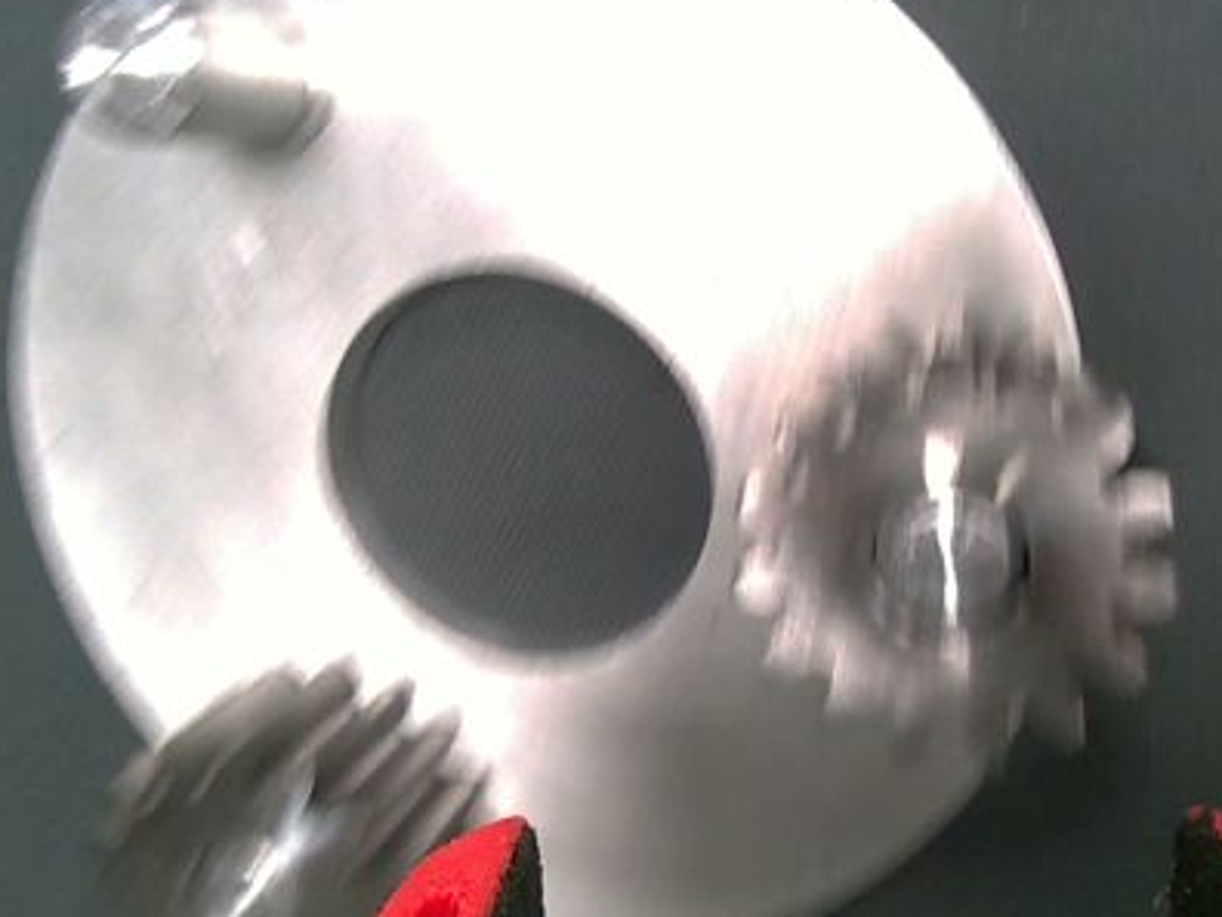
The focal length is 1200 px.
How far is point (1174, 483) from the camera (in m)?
0.145
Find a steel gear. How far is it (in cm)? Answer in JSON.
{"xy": [948, 560], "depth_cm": 14.2}
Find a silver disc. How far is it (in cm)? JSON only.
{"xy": [600, 81], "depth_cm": 13.7}
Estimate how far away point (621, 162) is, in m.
0.139
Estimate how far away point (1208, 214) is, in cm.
13.6
